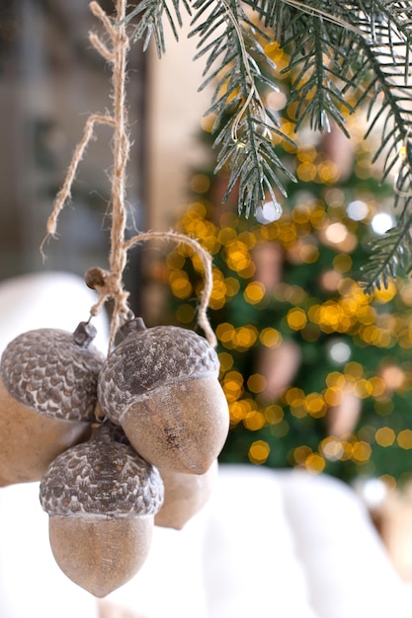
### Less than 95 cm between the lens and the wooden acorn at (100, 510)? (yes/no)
Yes

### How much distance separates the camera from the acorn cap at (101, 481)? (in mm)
Estimated at 532 mm.

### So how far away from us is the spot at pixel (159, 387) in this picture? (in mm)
Its depth is about 532 mm.

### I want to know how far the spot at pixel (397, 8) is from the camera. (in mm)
Somewhere near 531 mm.

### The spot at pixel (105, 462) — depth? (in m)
Approximately 0.538 m.

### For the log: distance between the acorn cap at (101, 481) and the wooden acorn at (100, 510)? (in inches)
Estimated: 0.6 in.

